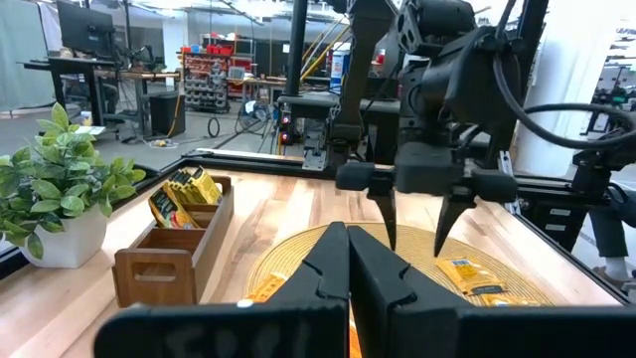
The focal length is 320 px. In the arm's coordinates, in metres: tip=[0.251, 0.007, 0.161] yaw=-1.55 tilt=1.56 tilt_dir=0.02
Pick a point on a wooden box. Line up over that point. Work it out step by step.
Wooden box: pixel (162, 268)
Going straight down, the gripper lands: below the image
Error right in the image ≈ -0.158 m
Error up in the image ≈ 0.174 m
Image right, in the arm's axes = (cos(yaw), sin(yaw)) = (cos(-1.55), sin(-1.55)) = (0.021, -1.000)
Image up, in the arm's axes = (-sin(yaw), cos(yaw)) = (1.000, 0.021)
Move = error right × image right + error up × image up = -0.158 × (0.021, -1.000) + 0.174 × (1.000, 0.021) = (0.171, 0.162) m
New position = tip + move = (0.251, 0.007) + (0.171, 0.162) = (0.422, 0.169) m
Length of the move = √(0.171² + 0.162²) = 0.236 m
Already lined up (within 0.02 m)? 0.236 ≥ 0.02, so no
